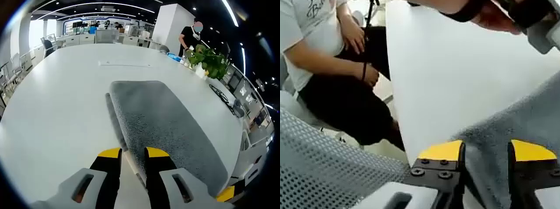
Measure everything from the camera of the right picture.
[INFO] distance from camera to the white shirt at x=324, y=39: 656 millimetres
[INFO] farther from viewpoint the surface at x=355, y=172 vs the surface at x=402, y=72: the surface at x=402, y=72
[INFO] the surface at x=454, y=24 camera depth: 319 millimetres
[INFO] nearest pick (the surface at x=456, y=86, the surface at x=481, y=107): the surface at x=481, y=107
